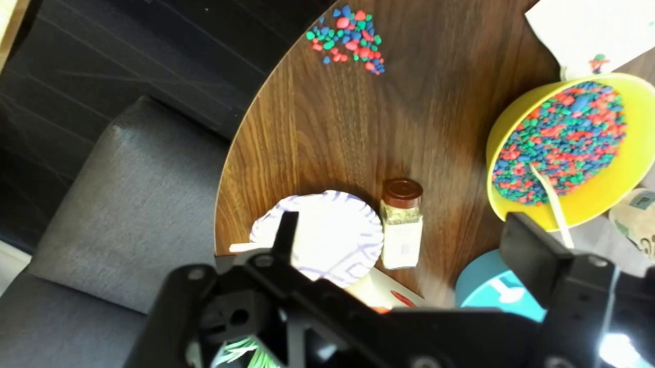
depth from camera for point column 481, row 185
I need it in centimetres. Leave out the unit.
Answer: 45.1
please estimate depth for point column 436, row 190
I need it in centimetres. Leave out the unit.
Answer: 44.8
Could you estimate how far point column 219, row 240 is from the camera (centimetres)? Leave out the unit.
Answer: 45.1
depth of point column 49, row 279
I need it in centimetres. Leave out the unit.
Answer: 130.3
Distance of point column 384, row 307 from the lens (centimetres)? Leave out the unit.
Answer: 46.3
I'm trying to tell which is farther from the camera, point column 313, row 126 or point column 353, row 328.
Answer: point column 313, row 126
